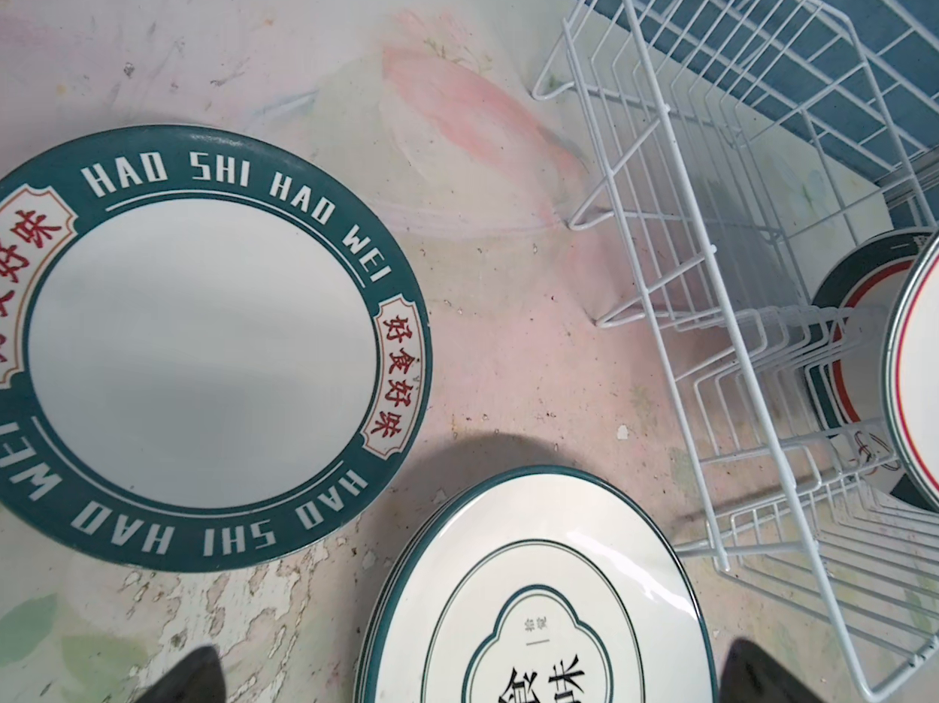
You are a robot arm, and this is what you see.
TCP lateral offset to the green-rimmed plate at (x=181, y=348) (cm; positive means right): -12.1
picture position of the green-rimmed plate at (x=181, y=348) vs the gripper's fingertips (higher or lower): higher
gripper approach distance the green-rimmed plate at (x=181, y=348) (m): 0.139
